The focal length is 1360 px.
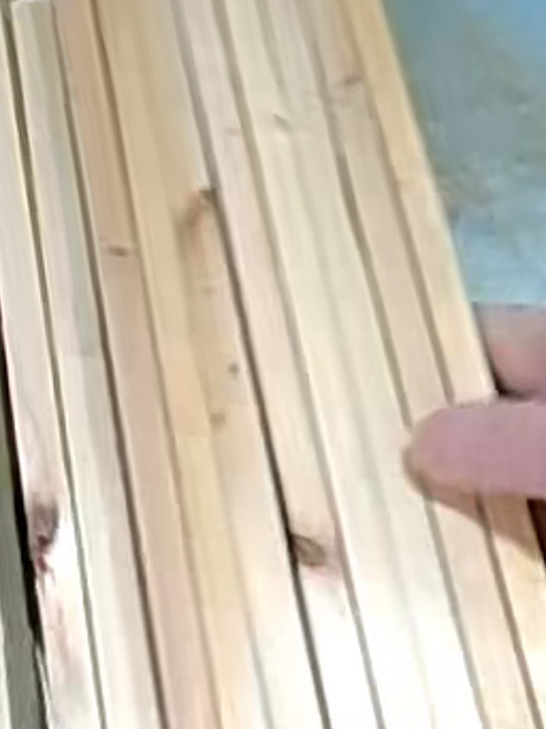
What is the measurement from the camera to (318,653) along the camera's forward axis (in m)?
0.40

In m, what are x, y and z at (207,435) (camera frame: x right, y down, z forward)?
(-0.020, 0.023, 0.434)

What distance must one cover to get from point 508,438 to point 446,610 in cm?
5.7

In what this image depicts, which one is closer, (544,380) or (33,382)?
(544,380)

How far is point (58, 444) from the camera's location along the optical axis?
0.44m

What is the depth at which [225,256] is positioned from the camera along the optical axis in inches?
18.66

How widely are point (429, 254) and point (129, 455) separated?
4.87 inches

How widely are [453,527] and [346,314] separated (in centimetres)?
8.4

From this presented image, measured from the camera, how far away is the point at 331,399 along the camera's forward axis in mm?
438

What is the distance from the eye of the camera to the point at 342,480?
0.42m

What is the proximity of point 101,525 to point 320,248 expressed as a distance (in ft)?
0.41

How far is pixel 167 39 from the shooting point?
53.6 centimetres

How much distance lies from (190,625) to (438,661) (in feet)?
0.25

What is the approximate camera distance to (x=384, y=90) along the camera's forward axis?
50.6 centimetres

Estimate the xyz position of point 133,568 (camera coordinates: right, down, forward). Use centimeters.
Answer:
(-4.3, 6.2, 41.7)

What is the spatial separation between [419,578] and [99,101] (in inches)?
8.65

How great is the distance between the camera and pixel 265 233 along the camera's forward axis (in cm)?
48.0

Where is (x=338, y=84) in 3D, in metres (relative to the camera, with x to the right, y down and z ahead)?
(0.025, -0.102, 0.510)

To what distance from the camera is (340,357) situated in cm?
44.7
